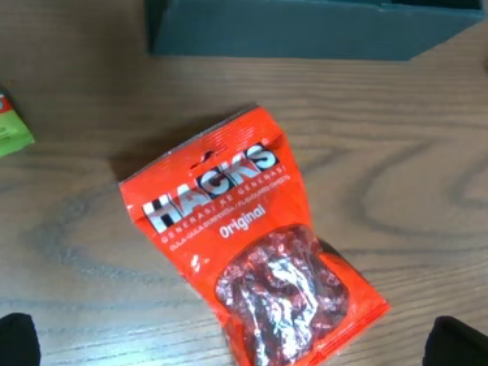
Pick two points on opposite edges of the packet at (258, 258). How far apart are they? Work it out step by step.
Actual size: about 15.8 cm
Edge pixels: (187, 142), (322, 361)
Size in the image = sqrt((322 - 187)^2 + (361 - 142)^2) = 257 px
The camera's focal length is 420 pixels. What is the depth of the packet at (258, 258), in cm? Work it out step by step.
Depth = focal length * actual size / size in the image = 420 * 15.8 / 257 = 25.8 cm
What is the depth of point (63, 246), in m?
0.245
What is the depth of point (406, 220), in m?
0.322
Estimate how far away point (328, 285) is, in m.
0.257
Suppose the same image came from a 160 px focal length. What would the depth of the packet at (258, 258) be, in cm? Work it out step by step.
Depth = focal length * actual size / size in the image = 160 * 15.8 / 257 = 9.8 cm
